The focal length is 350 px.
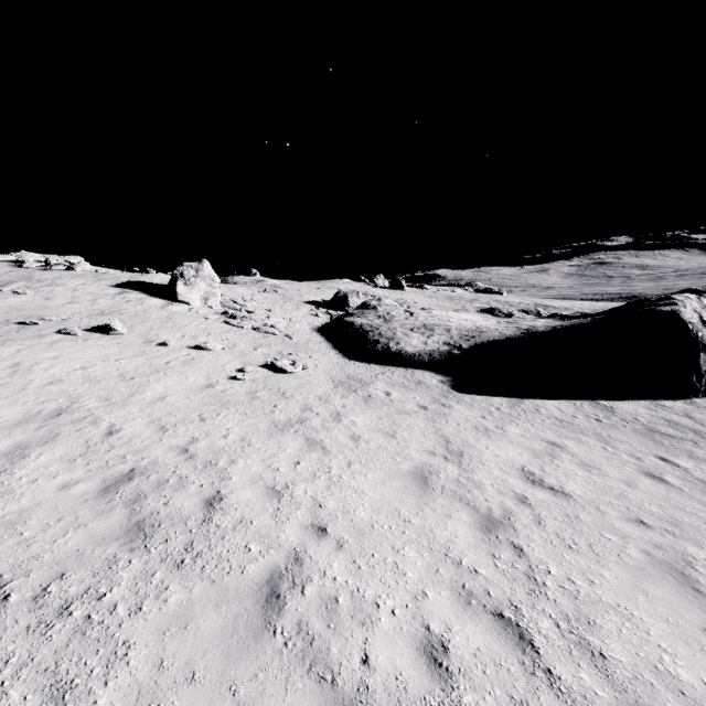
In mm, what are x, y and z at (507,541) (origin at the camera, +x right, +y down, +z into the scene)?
(2528, 3068, 5758)

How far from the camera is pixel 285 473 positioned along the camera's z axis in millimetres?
7285

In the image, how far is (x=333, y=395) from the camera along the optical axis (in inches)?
516

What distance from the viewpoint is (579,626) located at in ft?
14.0

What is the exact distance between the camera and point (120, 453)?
7.61 meters

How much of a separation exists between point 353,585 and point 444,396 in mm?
10642

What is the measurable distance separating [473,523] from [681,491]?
5529 mm

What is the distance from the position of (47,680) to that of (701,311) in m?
25.0

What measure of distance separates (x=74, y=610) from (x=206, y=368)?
10687 mm

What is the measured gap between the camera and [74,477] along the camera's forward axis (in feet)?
21.9

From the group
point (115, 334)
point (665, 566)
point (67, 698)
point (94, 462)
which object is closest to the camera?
point (67, 698)

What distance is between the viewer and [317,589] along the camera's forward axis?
14.8 ft

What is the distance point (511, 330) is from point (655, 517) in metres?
15.5

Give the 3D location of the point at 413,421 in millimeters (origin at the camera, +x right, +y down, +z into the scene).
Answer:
(1893, 2171, 11117)

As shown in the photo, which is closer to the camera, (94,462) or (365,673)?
(365,673)

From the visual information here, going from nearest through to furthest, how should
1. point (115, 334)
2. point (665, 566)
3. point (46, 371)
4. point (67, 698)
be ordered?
point (67, 698), point (665, 566), point (46, 371), point (115, 334)

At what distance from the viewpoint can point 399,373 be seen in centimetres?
1791

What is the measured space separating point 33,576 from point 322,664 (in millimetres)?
3838

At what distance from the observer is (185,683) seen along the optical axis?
132 inches

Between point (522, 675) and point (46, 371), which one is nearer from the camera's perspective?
point (522, 675)

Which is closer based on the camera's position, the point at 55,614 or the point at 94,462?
the point at 55,614

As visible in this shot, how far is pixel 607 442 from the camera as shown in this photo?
424 inches

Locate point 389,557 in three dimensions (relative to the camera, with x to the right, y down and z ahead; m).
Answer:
(0.54, 3.00, 5.17)
